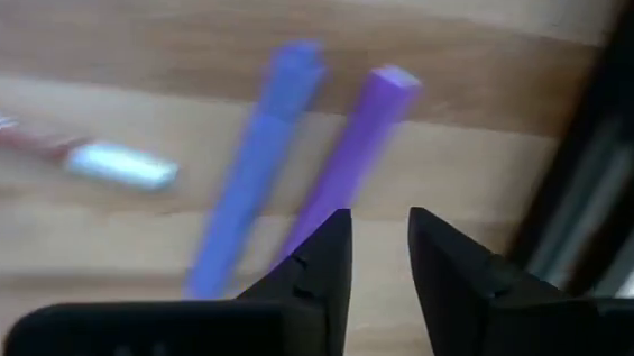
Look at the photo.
Is the fingertip distance to the purple marker at (391,91) shorter than 0.1 meters? True or false?
true
